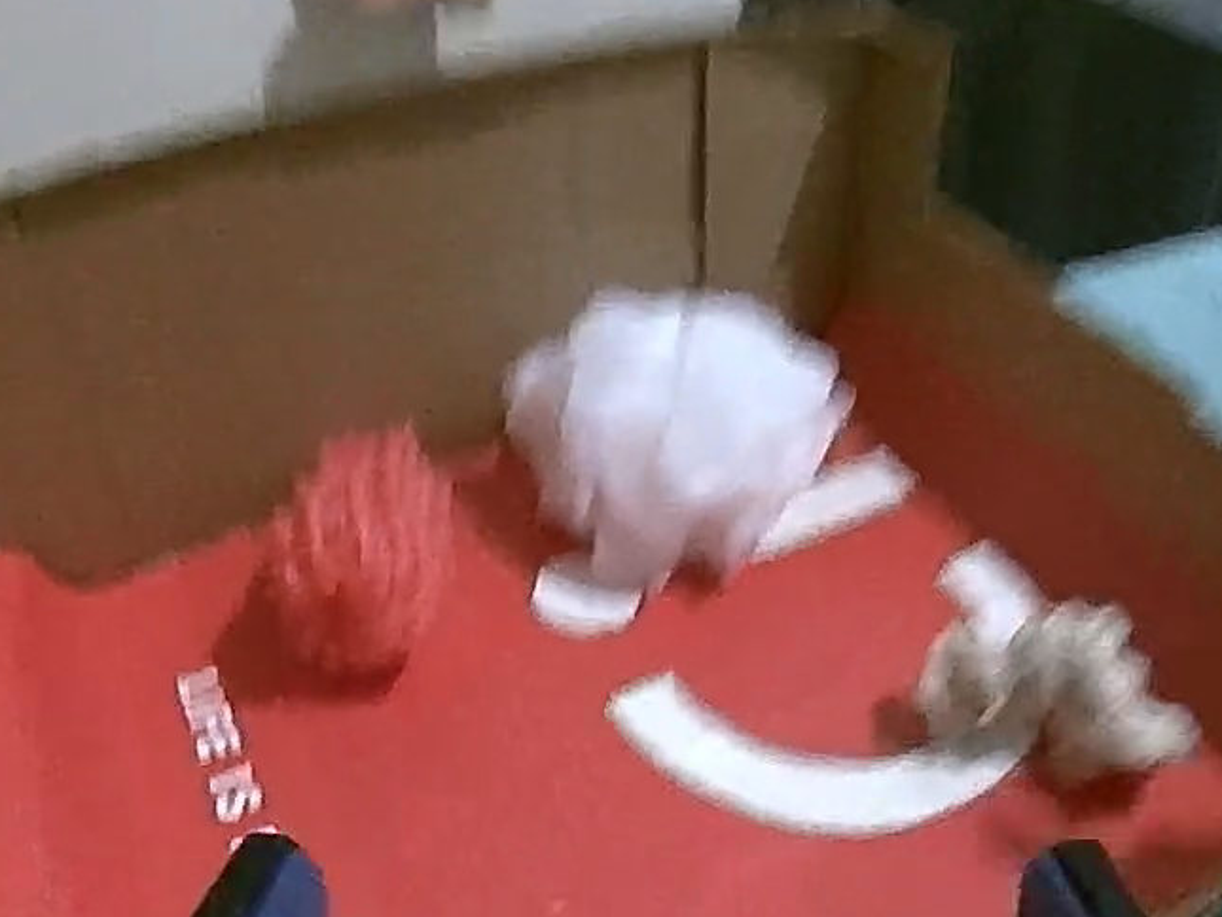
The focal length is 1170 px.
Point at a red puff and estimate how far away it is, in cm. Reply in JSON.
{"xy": [353, 578], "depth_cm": 29.2}
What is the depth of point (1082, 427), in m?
0.351
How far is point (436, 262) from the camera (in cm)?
34.7
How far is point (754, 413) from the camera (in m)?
0.339
